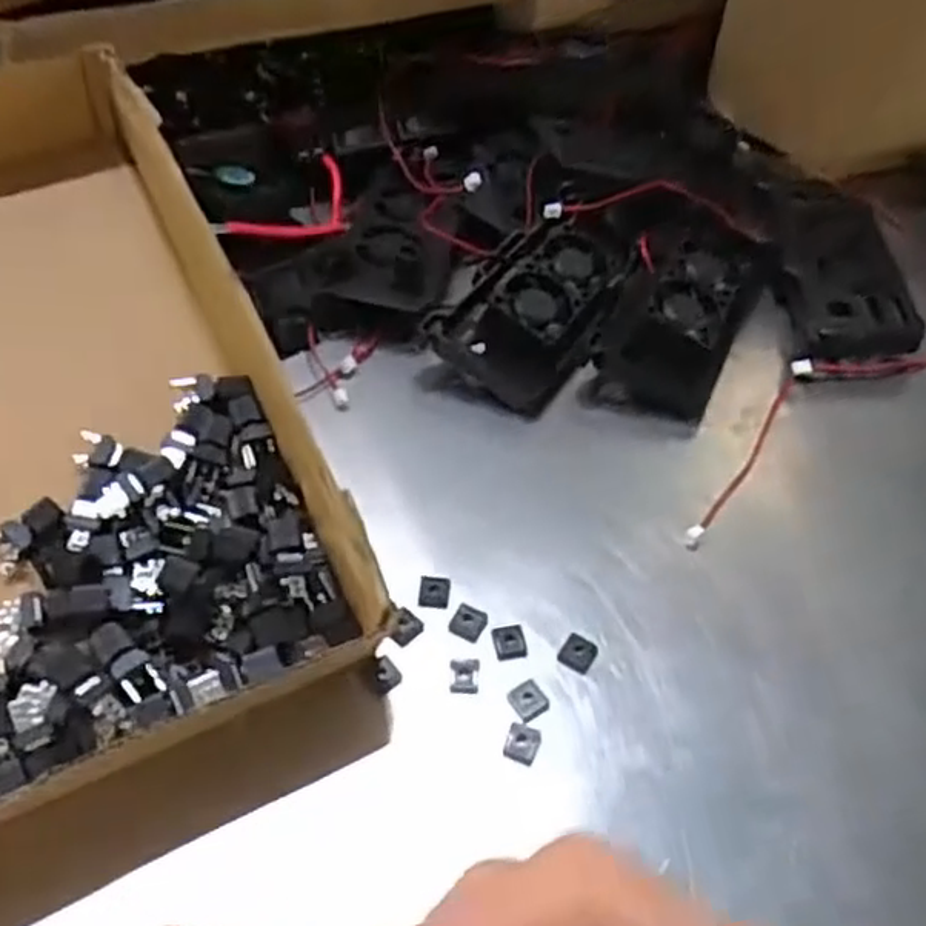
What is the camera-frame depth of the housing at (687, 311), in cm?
51.4
